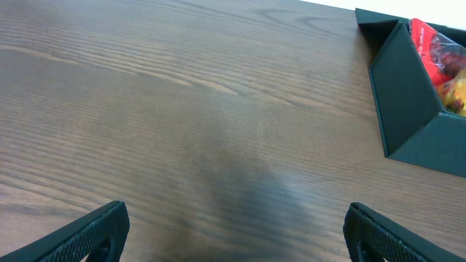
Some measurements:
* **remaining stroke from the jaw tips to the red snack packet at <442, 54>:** 23.4 centimeters
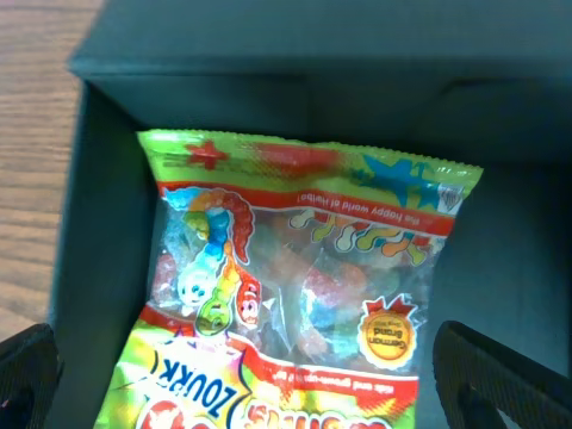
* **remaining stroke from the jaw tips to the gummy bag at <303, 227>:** 7.6 centimeters
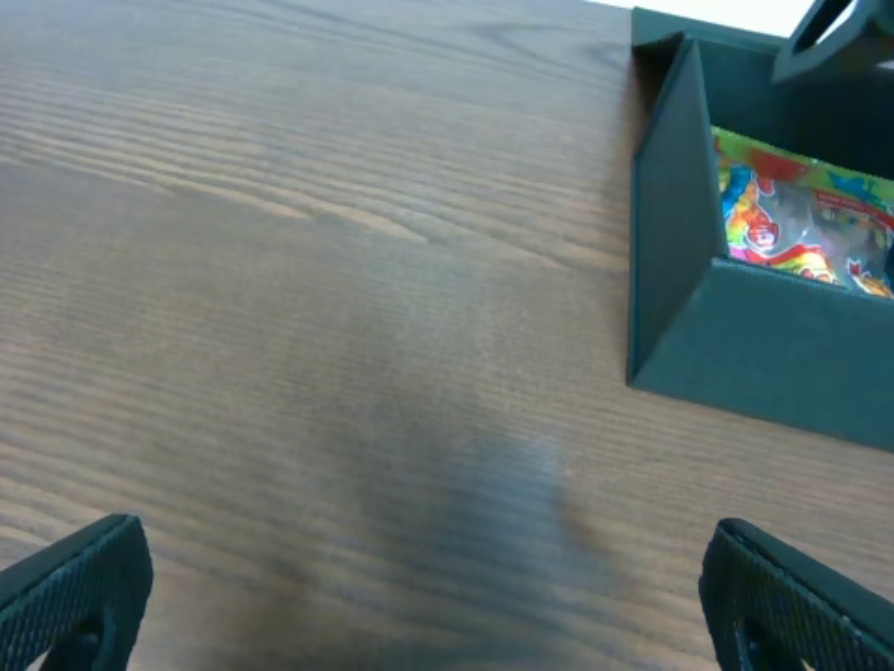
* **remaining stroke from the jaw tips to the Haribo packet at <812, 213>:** 24.4 centimeters
